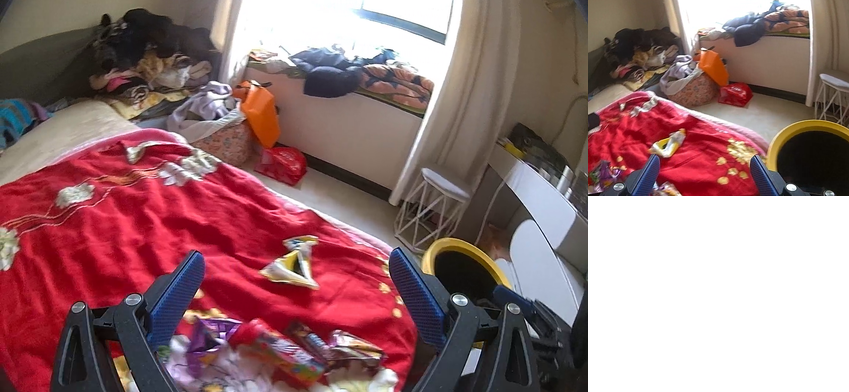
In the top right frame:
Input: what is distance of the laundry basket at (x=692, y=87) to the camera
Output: 147 centimeters or so.
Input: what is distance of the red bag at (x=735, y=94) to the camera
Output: 145 centimeters or so.
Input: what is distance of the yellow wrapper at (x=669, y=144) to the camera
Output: 33 centimeters or so.
